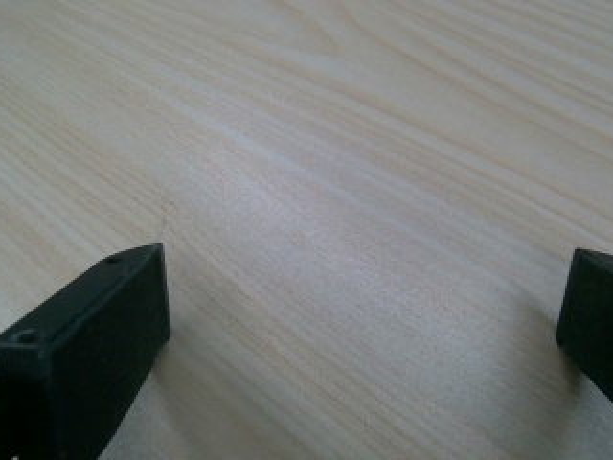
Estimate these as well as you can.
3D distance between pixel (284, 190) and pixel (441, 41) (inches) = 3
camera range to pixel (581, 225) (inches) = 4
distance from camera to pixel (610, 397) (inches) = 3
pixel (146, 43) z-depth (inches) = 6
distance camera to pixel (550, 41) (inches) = 5
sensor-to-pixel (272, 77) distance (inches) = 5
